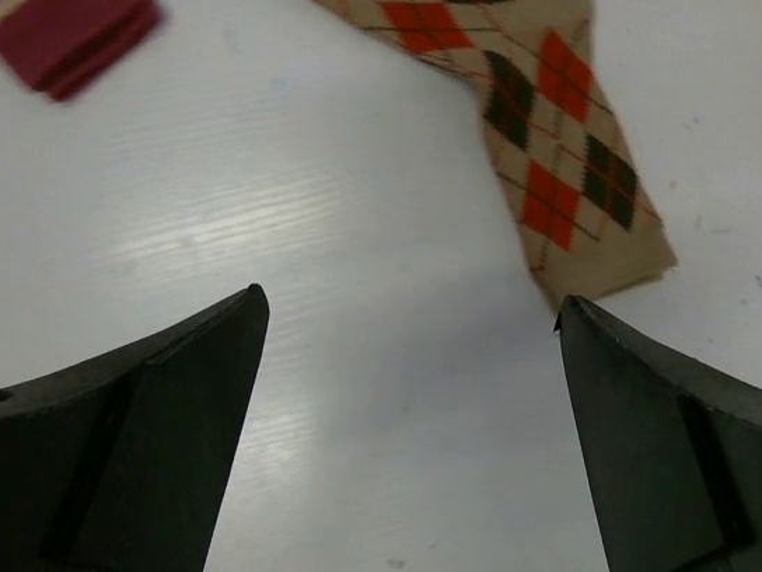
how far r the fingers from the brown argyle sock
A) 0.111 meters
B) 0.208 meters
B) 0.208 meters
